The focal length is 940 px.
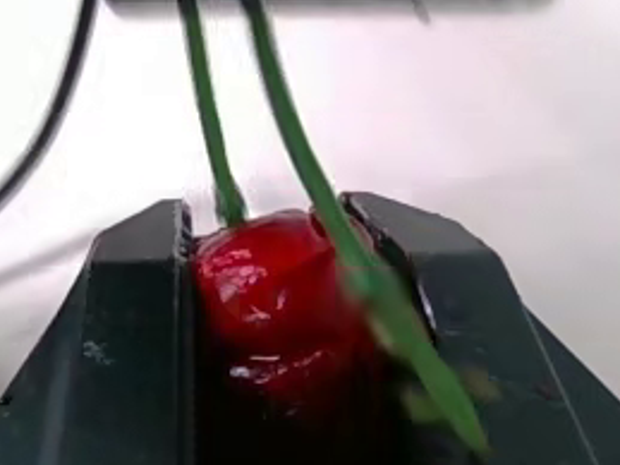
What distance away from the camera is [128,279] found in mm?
72

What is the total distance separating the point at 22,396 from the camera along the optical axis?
6.4 cm

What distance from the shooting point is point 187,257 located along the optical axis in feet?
0.255

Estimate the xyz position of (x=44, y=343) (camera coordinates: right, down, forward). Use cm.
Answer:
(-1.9, 0.8, 6.8)

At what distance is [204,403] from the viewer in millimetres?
74

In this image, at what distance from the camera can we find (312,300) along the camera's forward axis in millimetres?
75

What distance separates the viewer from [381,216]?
8.5 centimetres

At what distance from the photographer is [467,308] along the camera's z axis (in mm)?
72

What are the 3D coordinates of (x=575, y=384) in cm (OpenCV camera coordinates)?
(1.8, 1.0, 7.0)

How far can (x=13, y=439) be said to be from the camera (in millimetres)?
62

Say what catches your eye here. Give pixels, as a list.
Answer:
- green stems [214, 121]
